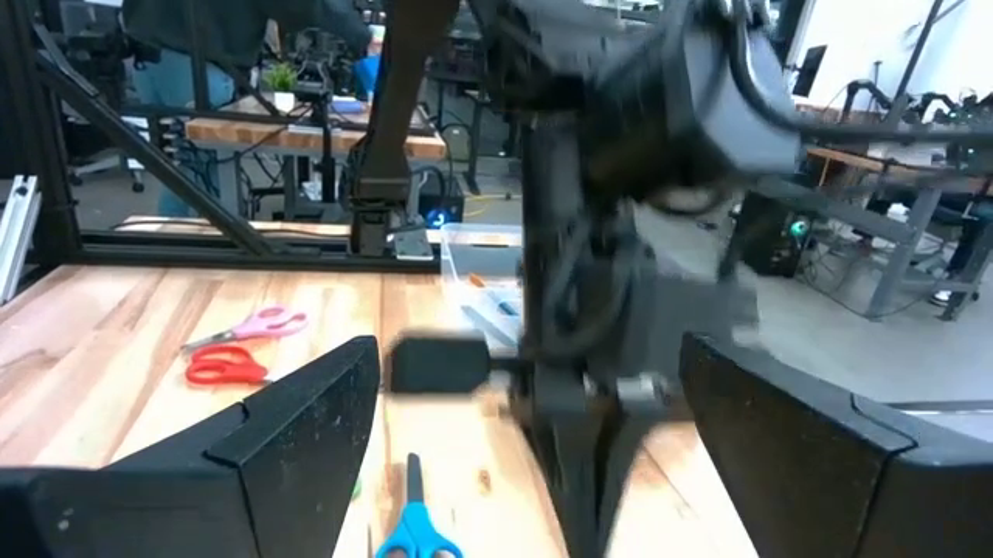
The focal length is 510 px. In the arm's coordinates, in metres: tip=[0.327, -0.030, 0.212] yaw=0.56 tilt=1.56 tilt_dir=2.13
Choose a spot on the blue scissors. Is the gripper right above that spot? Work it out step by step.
Blue scissors: pixel (415, 537)
Where the gripper would land: below the image
Gap right in the image ~ -0.044 m
Gap up in the image ~ 0.136 m
Image right, in the arm's axes = (cos(yaw), sin(yaw)) = (cos(0.56), sin(0.56)) = (0.847, 0.531)
Image up, in the arm's axes = (-sin(yaw), cos(yaw)) = (-0.531, 0.847)
Move = gap right * image right + gap up * image up = -0.044 * (0.847, 0.531) + 0.136 * (-0.531, 0.847) = (-0.109, 0.092) m
Target = tip + move = (0.327, -0.030) + (-0.109, 0.092) = (0.218, 0.062) m
Length of the move = sqrt((-0.109)**2 + 0.092**2) = 0.143 m
Lined up (within 0.02 m)? 0.143 >= 0.02, so no
